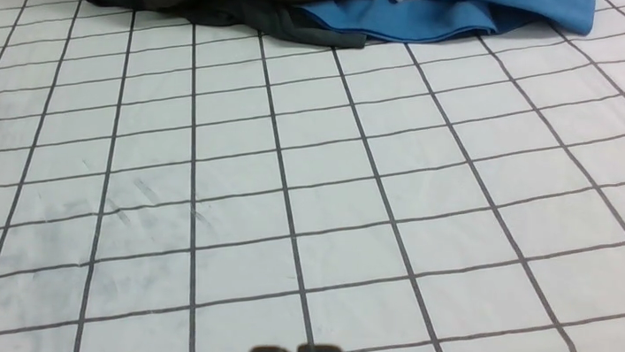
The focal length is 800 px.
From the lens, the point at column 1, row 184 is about 43.4 cm away.
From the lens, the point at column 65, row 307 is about 34.7 cm away.
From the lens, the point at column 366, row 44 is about 54.8 cm away.
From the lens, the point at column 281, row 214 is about 39.1 cm away.
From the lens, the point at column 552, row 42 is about 52.6 cm away.
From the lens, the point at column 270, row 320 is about 32.9 cm away.
